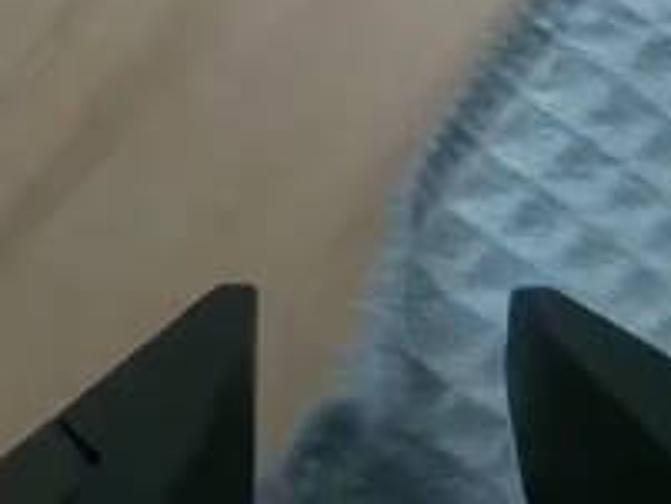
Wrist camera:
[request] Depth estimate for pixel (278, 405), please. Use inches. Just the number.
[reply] 5.0
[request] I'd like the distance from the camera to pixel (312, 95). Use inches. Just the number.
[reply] 4.9
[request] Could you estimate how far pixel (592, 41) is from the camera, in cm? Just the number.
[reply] 12.8
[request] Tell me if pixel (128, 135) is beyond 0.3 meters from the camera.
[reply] no
